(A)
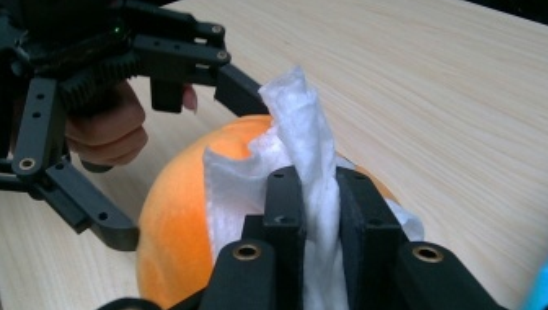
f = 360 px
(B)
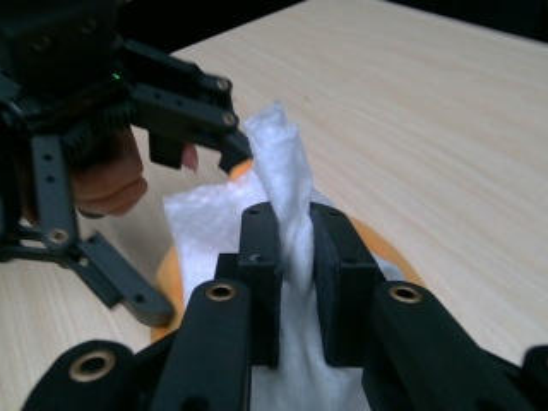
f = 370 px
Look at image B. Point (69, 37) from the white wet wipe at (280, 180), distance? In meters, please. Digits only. 0.108
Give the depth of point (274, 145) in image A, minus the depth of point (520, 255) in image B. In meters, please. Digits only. -0.130
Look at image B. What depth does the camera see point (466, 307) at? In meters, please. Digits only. 0.224
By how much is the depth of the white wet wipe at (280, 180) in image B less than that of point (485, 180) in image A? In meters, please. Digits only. 0.158
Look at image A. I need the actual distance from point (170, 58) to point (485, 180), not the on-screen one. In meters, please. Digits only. 0.237
